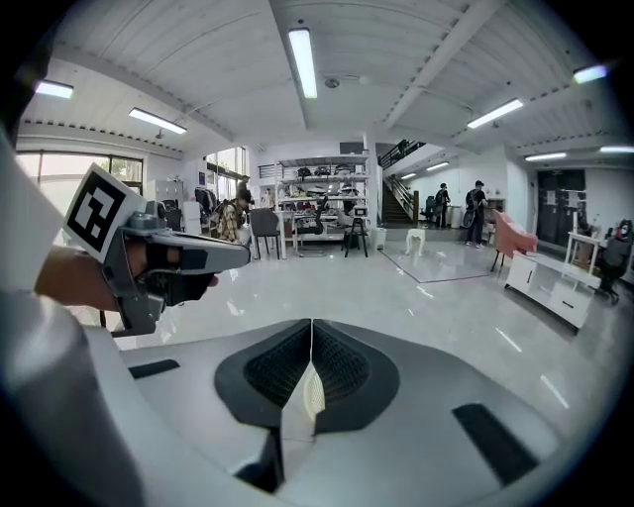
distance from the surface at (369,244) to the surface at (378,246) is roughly 0.23 m
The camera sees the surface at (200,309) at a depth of 1.04 m.
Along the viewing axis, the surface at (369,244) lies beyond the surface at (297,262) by 0.70 m.
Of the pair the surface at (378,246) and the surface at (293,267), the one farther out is the surface at (378,246).
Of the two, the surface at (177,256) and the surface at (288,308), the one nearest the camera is the surface at (177,256).
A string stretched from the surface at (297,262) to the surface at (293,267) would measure 0.20 m.
